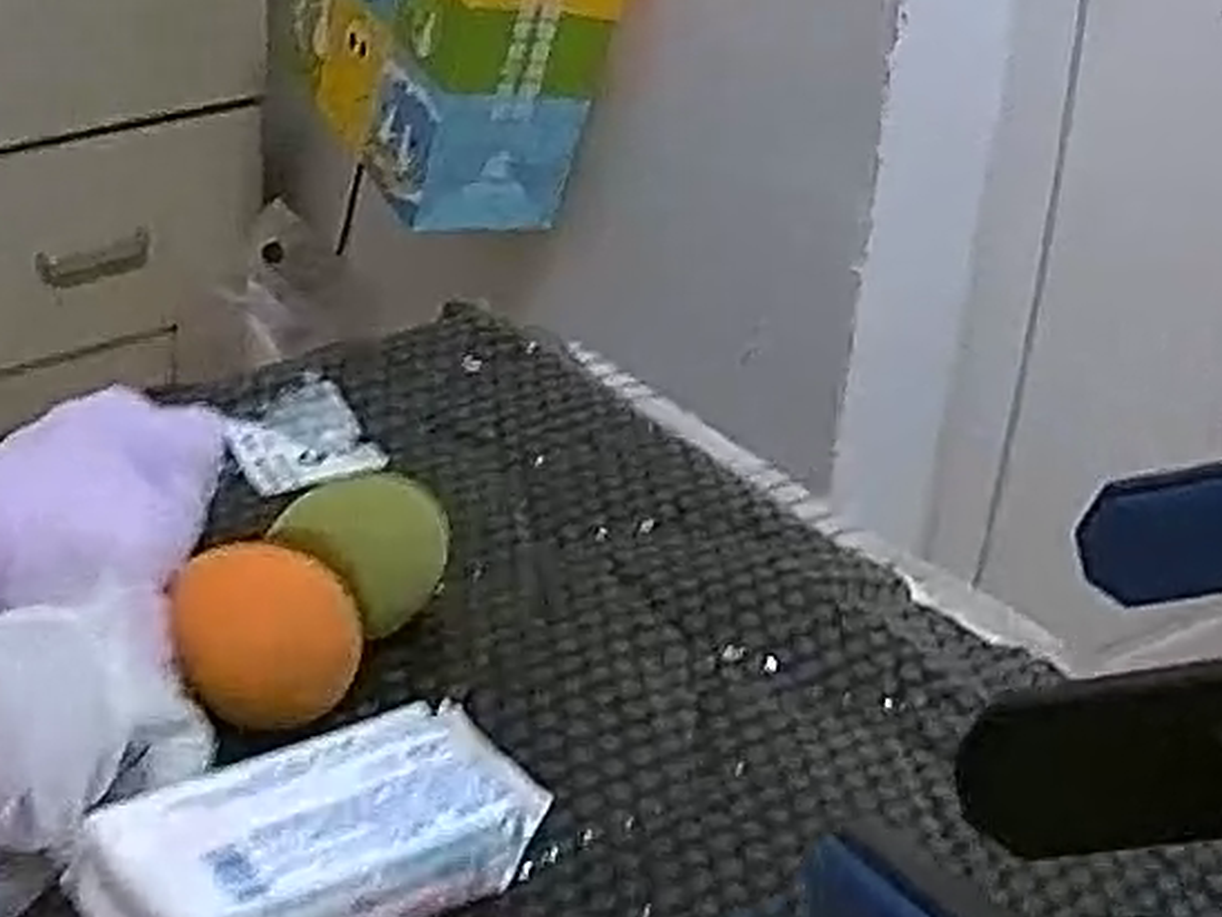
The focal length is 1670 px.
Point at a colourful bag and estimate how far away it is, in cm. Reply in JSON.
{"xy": [460, 45], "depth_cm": 96.0}
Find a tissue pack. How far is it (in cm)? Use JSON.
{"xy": [315, 848], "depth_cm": 31.5}
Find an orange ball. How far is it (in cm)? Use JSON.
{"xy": [270, 636], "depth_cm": 37.0}
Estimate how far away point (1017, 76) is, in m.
0.869
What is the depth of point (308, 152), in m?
1.372
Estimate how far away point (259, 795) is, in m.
0.327
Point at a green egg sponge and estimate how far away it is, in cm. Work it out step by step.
Position in the image: (371, 547)
Opposite edges: (319, 486), (435, 597)
Apparent size = √((435 - 319)² + (597 - 486)²) = 161 px
Real size ≈ 3.9 cm
Distance = focal length × real size / apparent size = 1670 × 3.9 / 161 = 40.5 cm
